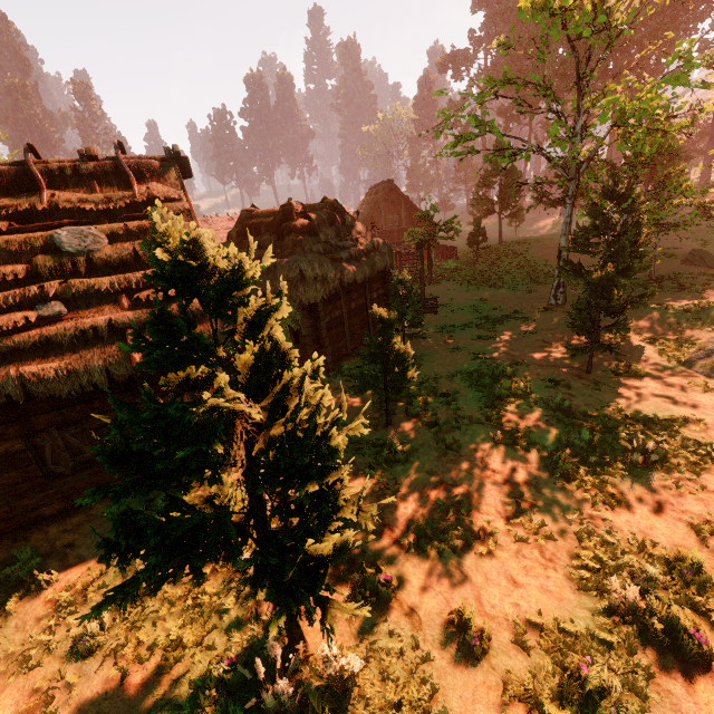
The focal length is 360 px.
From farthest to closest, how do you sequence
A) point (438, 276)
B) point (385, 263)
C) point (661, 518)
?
point (438, 276), point (385, 263), point (661, 518)

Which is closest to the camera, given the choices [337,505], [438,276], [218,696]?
[337,505]

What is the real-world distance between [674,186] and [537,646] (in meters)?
22.9

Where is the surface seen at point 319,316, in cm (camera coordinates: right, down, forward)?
(-143, -156, 1370)

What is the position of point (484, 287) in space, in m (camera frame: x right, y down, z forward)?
(8.31, -4.53, 23.22)

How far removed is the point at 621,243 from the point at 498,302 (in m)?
8.30

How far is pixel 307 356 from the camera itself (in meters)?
14.9

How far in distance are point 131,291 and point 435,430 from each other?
8609 mm

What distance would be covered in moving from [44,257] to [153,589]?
8.14 meters

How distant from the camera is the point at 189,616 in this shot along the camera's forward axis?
6172 mm

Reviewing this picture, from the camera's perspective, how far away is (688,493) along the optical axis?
7.30 meters

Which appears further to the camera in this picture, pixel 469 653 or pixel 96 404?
pixel 96 404

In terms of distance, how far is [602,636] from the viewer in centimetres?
513

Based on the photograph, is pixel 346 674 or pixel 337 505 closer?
pixel 337 505

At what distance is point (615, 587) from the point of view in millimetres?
5723

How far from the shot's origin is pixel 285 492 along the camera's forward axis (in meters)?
3.71

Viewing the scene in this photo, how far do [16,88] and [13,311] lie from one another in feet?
299

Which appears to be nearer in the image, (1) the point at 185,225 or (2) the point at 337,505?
(2) the point at 337,505

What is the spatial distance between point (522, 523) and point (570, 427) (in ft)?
12.7

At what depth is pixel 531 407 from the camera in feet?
35.4

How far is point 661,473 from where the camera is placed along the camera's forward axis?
7820 mm

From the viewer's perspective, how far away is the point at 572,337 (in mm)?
15516

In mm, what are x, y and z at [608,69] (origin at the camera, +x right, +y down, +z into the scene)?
(26404, -30151, 37469)
